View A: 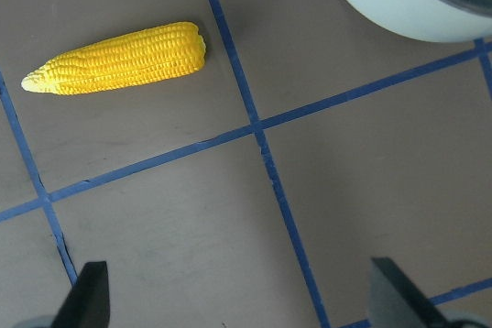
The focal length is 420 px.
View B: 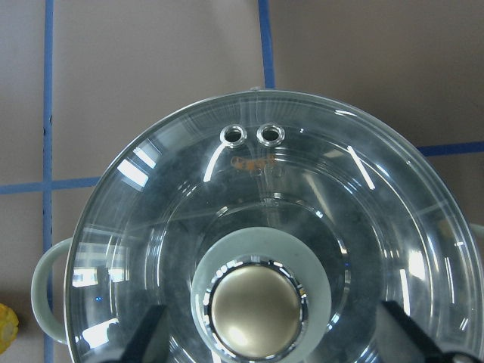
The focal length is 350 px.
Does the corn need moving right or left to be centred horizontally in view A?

Right

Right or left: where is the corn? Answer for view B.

Left

